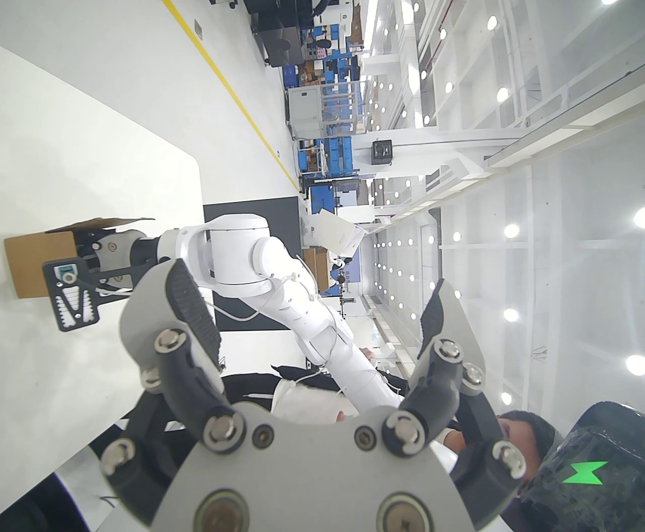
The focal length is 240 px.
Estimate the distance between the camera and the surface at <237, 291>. About 0.3 meters.
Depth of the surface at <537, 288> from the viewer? About 3.5 meters.
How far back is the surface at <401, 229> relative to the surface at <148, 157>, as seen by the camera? About 6.7 meters.
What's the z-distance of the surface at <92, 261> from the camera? About 0.3 meters.
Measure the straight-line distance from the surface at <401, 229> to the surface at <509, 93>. About 4.1 meters.
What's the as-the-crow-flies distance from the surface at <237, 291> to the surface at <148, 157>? About 0.5 meters.
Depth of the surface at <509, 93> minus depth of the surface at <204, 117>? About 1.5 meters.
